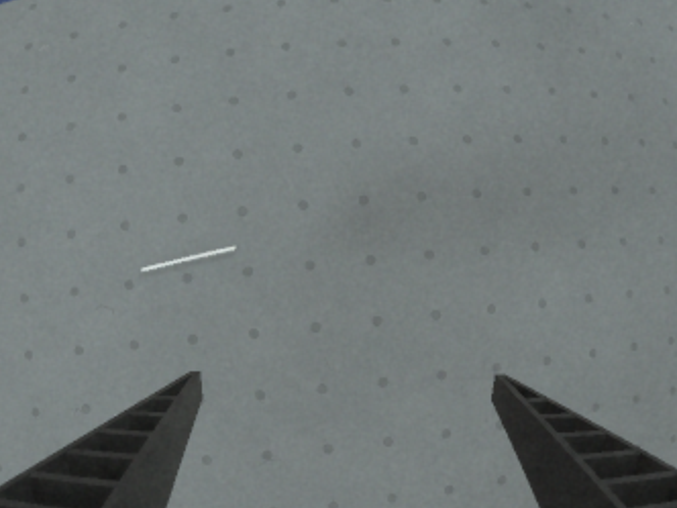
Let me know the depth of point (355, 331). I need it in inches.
9.9 inches

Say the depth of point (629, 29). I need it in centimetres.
29.7 centimetres

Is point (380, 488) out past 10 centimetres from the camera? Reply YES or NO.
YES

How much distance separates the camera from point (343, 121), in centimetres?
26.6 centimetres

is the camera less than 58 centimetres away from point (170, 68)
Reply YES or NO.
YES

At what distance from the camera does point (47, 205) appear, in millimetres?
245 millimetres

